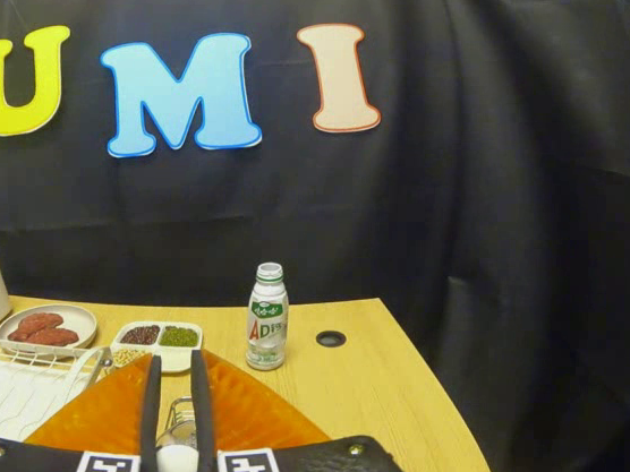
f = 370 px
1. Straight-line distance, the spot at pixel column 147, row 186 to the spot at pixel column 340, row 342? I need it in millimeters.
543 millimeters
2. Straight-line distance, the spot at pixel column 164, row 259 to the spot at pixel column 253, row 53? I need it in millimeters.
574 millimeters
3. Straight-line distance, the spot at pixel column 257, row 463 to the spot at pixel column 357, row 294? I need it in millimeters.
886 millimeters
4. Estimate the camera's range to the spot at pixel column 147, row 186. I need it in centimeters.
73.8 centimeters
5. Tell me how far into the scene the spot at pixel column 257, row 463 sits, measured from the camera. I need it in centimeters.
6.9 centimeters
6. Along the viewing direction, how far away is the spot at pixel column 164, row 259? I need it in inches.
31.2 inches
